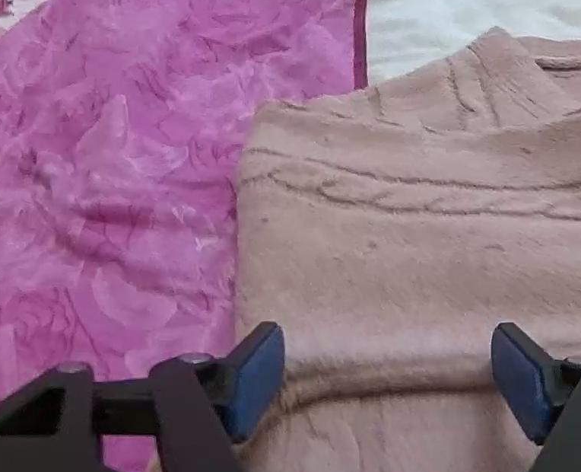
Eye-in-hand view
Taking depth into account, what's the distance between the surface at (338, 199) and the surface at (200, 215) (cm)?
Just about 7.1 cm.
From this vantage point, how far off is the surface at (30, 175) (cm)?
Somewhere near 32.3 cm.
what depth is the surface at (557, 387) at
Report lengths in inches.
That's 3.6 in.
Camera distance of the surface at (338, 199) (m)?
Estimated at 0.233 m.
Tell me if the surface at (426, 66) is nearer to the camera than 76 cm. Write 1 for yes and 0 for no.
1
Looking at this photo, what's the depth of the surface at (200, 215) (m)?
The surface at (200, 215) sits about 0.266 m away.
